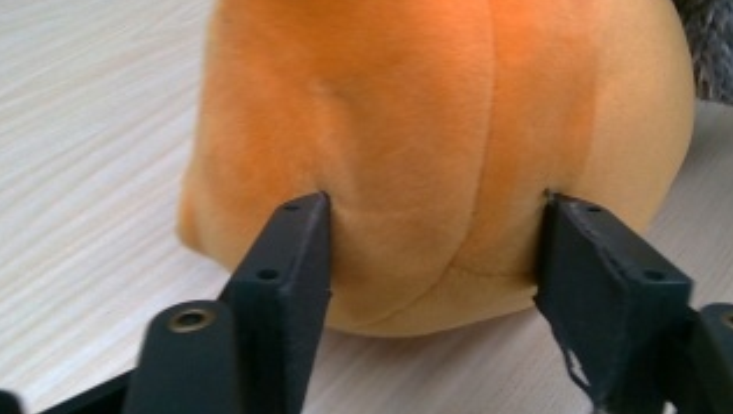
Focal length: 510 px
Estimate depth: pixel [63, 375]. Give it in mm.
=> About 157 mm.
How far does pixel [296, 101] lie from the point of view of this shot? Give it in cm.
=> About 11.0 cm.
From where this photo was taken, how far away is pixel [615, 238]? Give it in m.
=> About 0.082 m.
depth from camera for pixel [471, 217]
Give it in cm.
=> About 10.9 cm.
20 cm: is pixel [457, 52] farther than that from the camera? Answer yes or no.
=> No.
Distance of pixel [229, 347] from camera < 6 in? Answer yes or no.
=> Yes.
